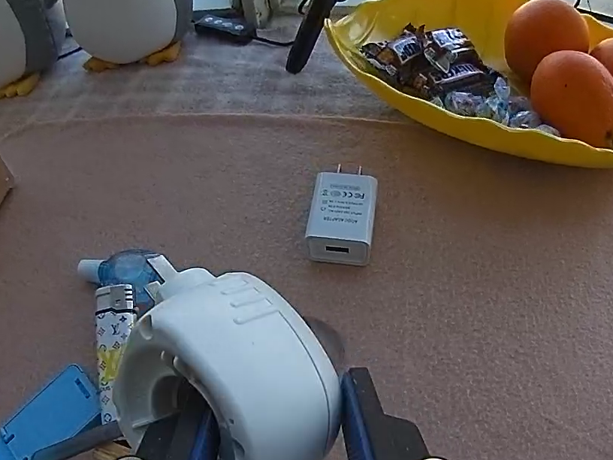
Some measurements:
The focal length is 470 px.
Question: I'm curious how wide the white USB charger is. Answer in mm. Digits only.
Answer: 34

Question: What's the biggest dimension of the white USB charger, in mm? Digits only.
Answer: 51

